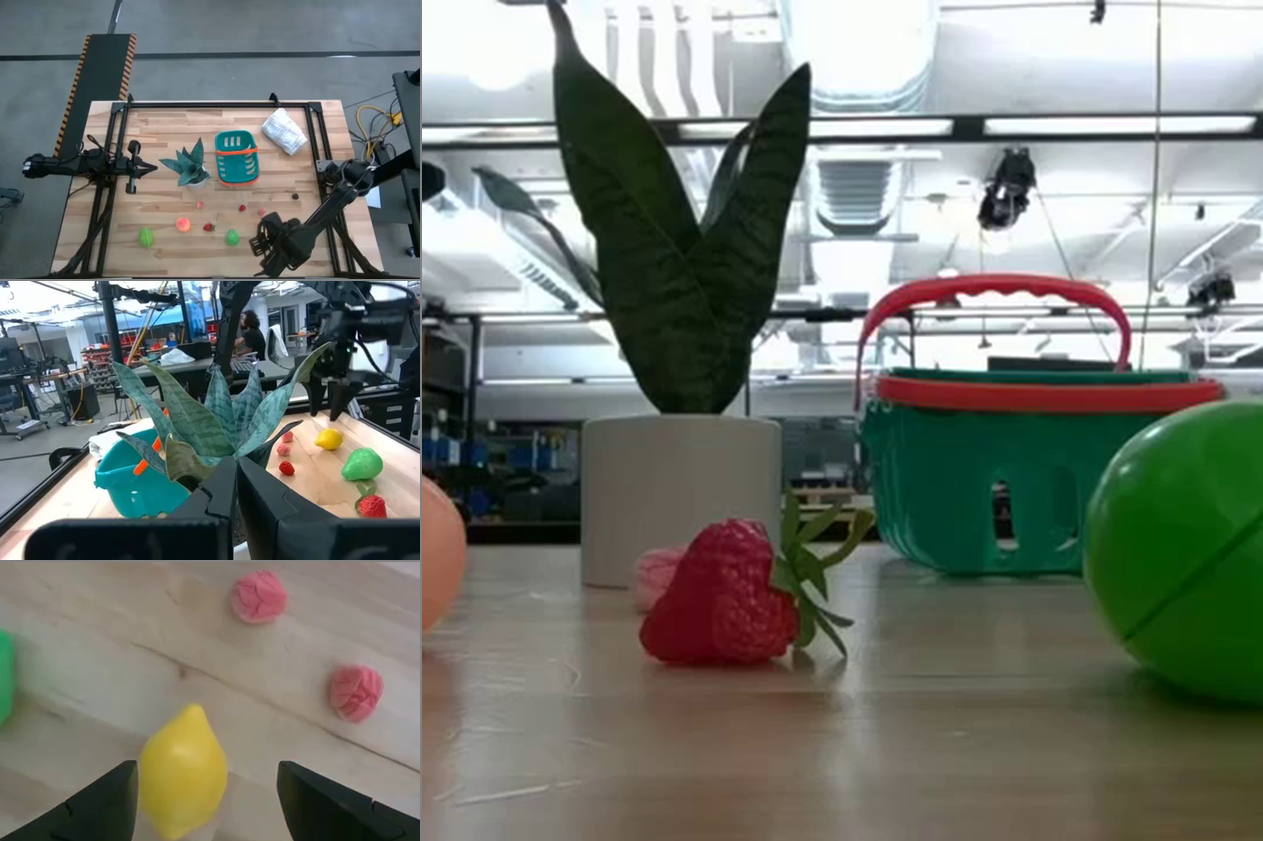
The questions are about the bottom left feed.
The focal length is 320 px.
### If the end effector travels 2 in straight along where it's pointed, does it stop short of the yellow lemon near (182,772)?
No

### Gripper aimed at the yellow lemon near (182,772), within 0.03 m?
Yes

